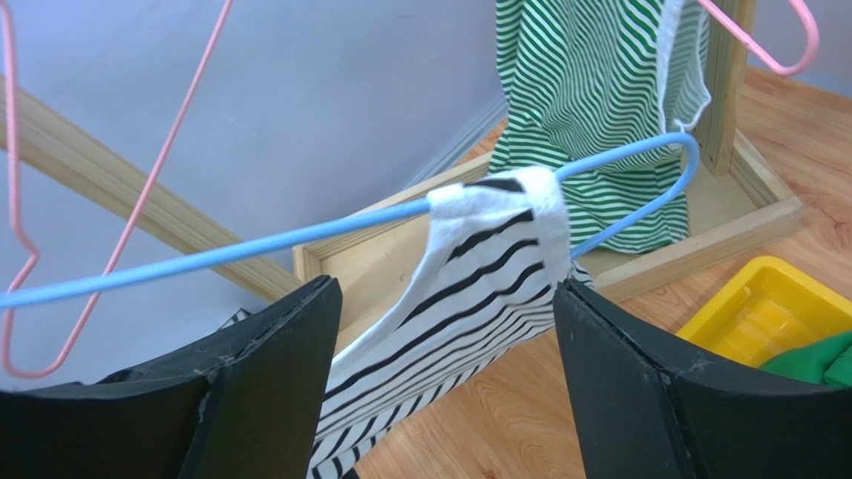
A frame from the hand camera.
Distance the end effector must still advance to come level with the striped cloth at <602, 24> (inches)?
approximately 10.6 inches

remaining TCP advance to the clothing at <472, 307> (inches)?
approximately 0.6 inches

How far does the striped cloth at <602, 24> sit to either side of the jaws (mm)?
118 millimetres to the right

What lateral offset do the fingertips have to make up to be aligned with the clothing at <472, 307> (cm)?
1.1 centimetres to the right

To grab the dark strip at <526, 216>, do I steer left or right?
right

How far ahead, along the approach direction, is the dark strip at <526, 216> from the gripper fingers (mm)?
approximately 27 millimetres

